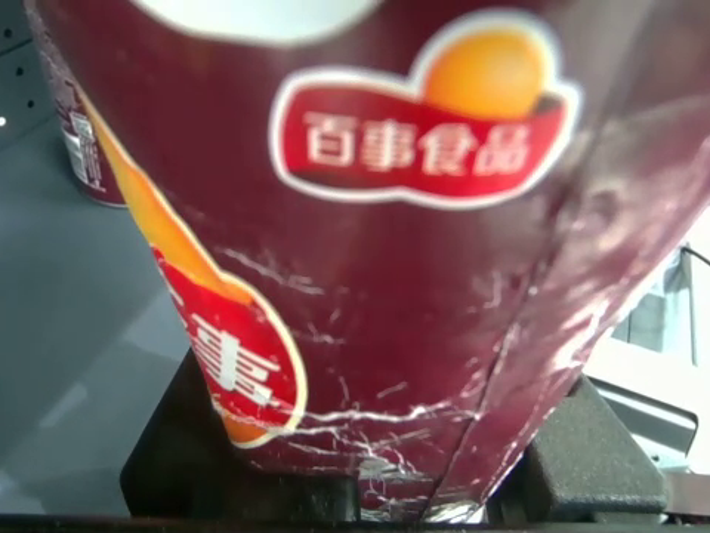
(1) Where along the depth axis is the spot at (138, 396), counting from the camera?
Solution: 215 millimeters
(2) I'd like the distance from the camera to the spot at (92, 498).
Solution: 184 millimeters
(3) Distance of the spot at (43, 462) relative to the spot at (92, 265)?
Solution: 107 millimeters
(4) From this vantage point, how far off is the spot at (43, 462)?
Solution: 187 millimeters
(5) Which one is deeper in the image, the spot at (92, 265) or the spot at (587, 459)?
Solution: the spot at (92, 265)
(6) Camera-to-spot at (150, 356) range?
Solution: 230 millimeters
